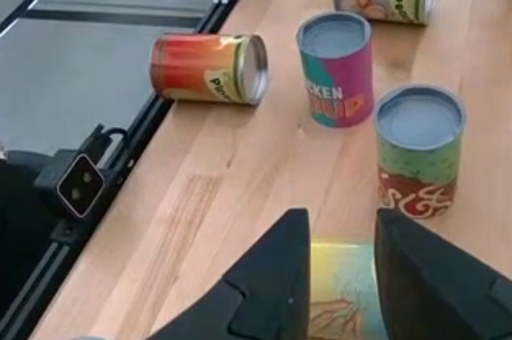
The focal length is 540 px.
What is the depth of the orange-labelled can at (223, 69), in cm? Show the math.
Actual size ≈ 11.3 cm
Endpoints: (151, 69), (267, 69)
Size in pixels = 267 - 151 = 116 px
Depth = focal length × actual size / size in pixels = 540 × 11.3 / 116 = 52.6 cm
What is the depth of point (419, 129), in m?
0.376
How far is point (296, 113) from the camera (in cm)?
51.9
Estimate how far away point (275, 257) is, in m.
0.081
